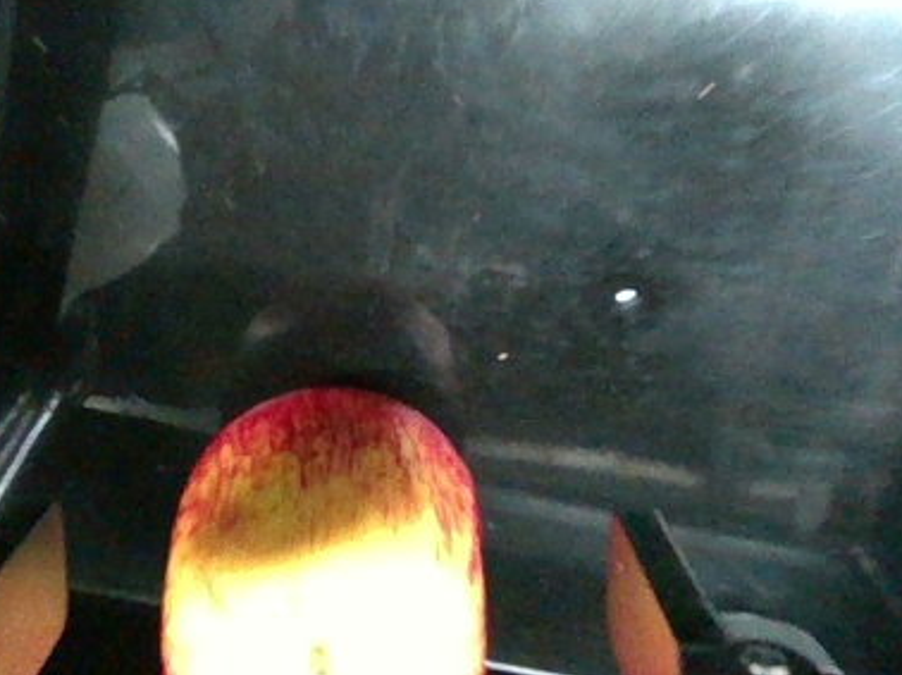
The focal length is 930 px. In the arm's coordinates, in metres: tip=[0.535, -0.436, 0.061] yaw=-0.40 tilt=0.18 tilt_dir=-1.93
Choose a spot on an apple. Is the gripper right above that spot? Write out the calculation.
Apple: at (325, 592)
Going straight down, the gripper lands at: (336, 557)
Offset right in the picture ≈ -0.002 m
Offset up in the picture ≈ -0.004 m
Picture right, in the arm's axes = (cos(yaw), sin(yaw)) = (cos(-0.40), sin(-0.40)) = (0.921, -0.389)
Picture up, in the arm's axes = (-sin(yaw), cos(yaw)) = (0.389, 0.921)
Move = offset right · picture right + offset up · picture up = -0.002 · (0.921, -0.389) + (-0.004) · (0.389, 0.921) = (-0.003, -0.003) m
Goal = tip + move = (0.535, -0.436) + (-0.003, -0.003) = (0.532, -0.439) m
Distance to move = √((-0.003)² + (-0.003)²) = 0.004 m
Lined up (within 0.02 m)? 0.004 < 0.02, so yes
